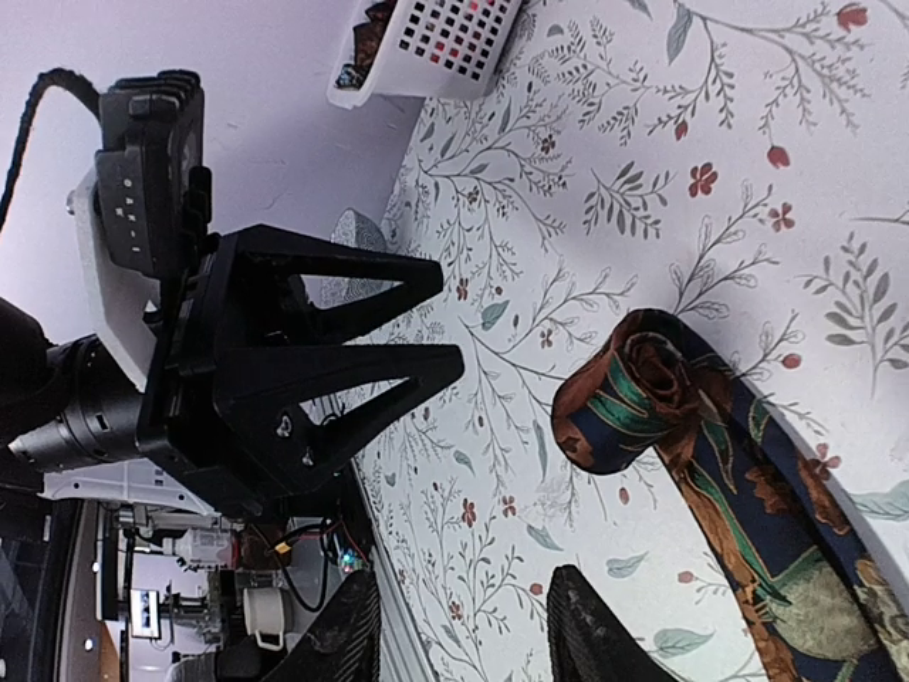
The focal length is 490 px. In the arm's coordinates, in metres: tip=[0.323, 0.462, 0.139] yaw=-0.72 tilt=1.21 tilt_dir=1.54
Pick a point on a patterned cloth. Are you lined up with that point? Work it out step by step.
Patterned cloth: at (658, 390)
Going straight down, the gripper lands at: (727, 533)
Error right in the image ≈ -0.006 m
Error up in the image ≈ 0.053 m
Image right, in the arm's axes = (cos(yaw), sin(yaw)) = (cos(-0.72), sin(-0.72)) = (0.752, -0.659)
Image up, in the arm's axes = (-sin(yaw), cos(yaw)) = (0.659, 0.752)
Move = error right × image right + error up × image up = -0.006 × (0.752, -0.659) + 0.053 × (0.659, 0.752) = (0.030, 0.044) m
New position = tip + move = (0.323, 0.462) + (0.030, 0.044) = (0.353, 0.506) m
Distance to move = √(0.030² + 0.044²) = 0.053 m
Lined up (within 0.02 m)? 0.053 ≥ 0.02, so no
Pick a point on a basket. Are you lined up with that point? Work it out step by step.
Basket: at (441, 50)
Going straight down, the gripper lands at: (727, 533)
Error right in the image ≈ -0.104 m
Error up in the image ≈ 0.331 m
Image right, in the arm's axes = (cos(yaw), sin(yaw)) = (cos(-0.72), sin(-0.72)) = (0.752, -0.659)
Image up, in the arm's axes = (-sin(yaw), cos(yaw)) = (0.659, 0.752)
Move = error right × image right + error up × image up = -0.104 × (0.752, -0.659) + 0.331 × (0.659, 0.752) = (0.140, 0.317) m
New position = tip + move = (0.323, 0.462) + (0.140, 0.317) = (0.463, 0.779) m
Distance to move = √(0.140² + 0.317²) = 0.347 m
Lined up (within 0.02 m)? 0.347 ≥ 0.02, so no
